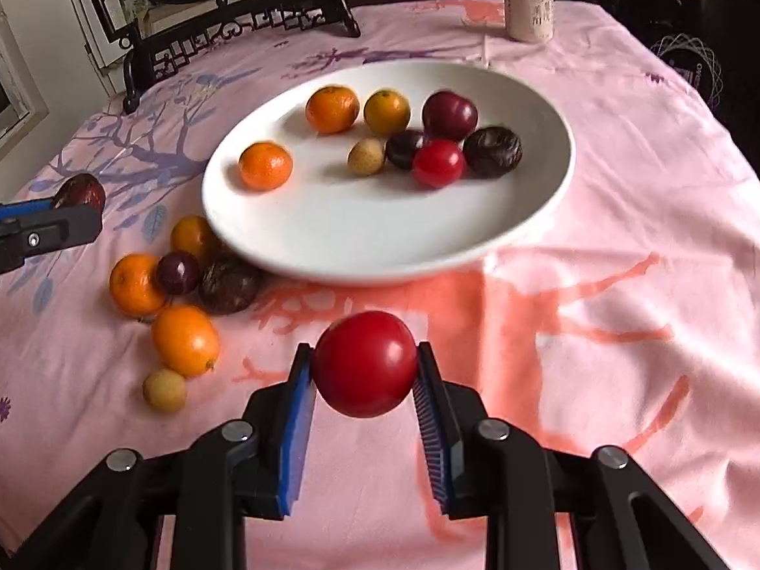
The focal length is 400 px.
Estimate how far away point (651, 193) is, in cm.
21.7
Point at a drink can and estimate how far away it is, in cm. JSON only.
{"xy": [529, 6], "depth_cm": 39.4}
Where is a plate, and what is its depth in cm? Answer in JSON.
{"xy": [373, 246], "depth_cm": 23.1}
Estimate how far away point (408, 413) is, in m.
0.167
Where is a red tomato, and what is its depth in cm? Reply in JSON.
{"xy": [366, 363], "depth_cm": 10.2}
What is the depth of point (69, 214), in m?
0.140
